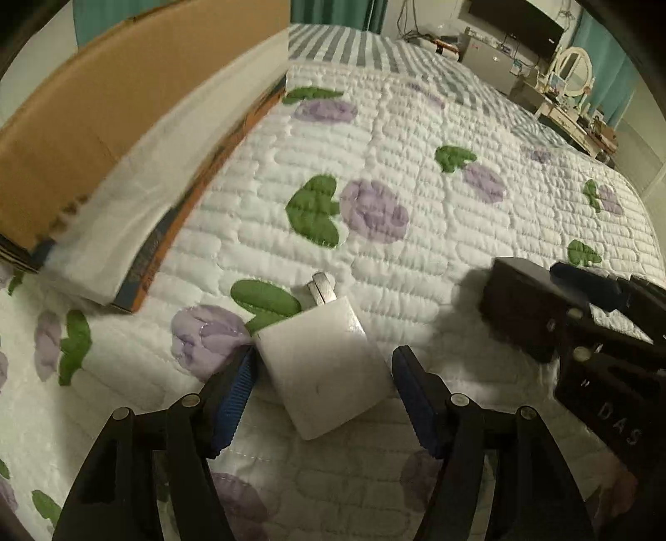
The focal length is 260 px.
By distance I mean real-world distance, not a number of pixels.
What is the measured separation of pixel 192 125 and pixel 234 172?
0.177 feet

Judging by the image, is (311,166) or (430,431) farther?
(311,166)

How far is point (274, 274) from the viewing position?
0.129 metres

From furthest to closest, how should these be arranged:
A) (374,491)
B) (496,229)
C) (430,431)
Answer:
(496,229) → (374,491) → (430,431)

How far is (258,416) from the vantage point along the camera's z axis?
10.2 cm

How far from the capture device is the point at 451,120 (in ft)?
0.598

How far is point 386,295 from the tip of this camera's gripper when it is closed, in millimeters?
45

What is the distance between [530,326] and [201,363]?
0.166 m

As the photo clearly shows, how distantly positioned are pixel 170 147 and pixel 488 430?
0.162 metres

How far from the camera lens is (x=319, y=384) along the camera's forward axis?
100mm

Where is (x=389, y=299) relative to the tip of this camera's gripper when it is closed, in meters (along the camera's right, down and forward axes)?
(0.036, -0.027, 0.001)

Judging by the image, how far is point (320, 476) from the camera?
0.093 meters

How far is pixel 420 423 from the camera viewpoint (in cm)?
7.5

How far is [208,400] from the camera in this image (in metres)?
0.074

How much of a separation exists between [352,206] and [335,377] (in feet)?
0.319

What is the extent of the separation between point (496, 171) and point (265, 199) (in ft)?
0.656

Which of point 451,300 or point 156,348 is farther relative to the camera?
point 451,300

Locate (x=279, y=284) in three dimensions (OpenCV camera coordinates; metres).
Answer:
(-0.022, 0.000, 0.128)

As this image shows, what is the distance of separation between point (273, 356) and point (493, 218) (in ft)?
0.588

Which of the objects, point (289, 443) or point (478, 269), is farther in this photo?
point (478, 269)

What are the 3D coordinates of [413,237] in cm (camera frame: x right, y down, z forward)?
(5.6, -2.9, 14.7)

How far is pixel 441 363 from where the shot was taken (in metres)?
0.122

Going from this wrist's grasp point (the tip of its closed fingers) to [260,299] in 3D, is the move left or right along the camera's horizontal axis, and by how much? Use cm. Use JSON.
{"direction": "left", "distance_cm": 3.0}

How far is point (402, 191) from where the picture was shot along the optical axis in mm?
158

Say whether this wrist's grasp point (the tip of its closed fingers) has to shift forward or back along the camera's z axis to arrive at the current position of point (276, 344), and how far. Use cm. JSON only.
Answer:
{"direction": "back", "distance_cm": 2.8}

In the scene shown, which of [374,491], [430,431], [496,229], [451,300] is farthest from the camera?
[496,229]

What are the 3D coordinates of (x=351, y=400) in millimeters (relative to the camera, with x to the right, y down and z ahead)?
(13, 49, 100)
